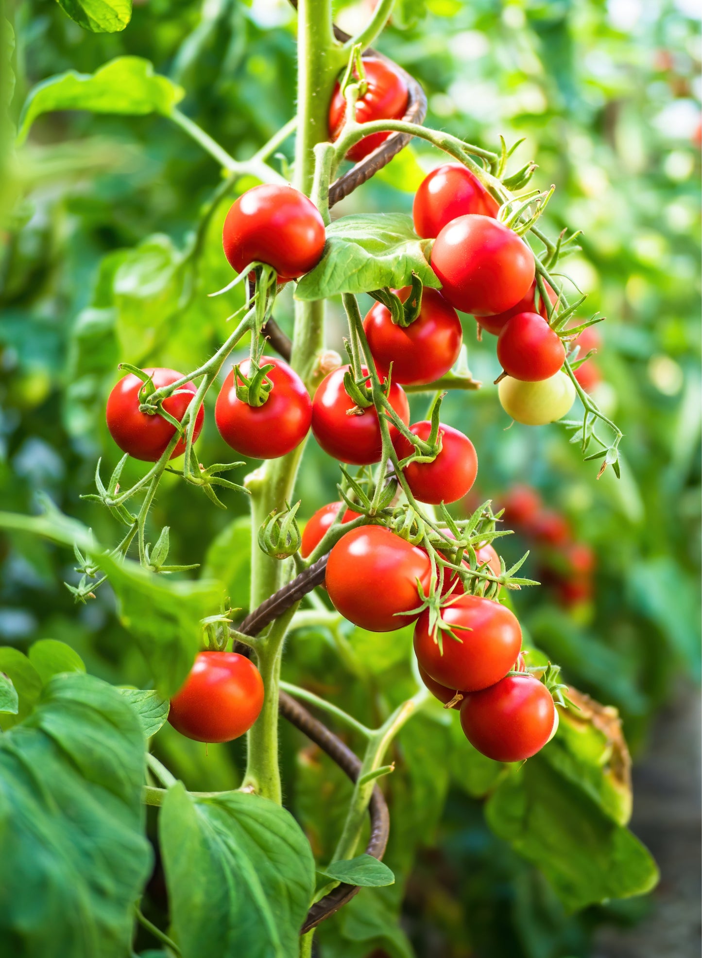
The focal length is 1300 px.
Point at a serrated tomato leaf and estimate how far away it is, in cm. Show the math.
Position in the image: (368, 257)
Endpoints: (297, 286), (429, 239)
Size in pixels = √((429 − 297)² + (286 − 239)²) = 140 px
Physical size ≈ 4.8 cm
Distance from the camera = focal length × physical size / size in pixels = 1300 × 4.8 / 140 = 44.6 cm
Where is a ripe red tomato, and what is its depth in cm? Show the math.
Position in the image: (469, 644)
Endpoints: (418, 661), (519, 627)
Size in pixels = √((519 − 418)² + (661 − 627)²) = 107 px
Physical size ≈ 3.7 cm
Distance from the camera = focal length × physical size / size in pixels = 1300 × 3.7 / 107 = 45.0 cm
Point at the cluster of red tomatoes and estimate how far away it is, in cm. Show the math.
Position in the image: (448, 644)
Endpoints: (318, 512), (548, 740)
Size in pixels = √((548 − 318)² + (740 − 512)²) = 324 px
Physical size ≈ 11.3 cm
Distance from the camera = focal length × physical size / size in pixels = 1300 × 11.3 / 324 = 45.3 cm
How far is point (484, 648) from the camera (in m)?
0.445
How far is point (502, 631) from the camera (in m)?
0.447
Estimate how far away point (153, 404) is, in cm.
45.4
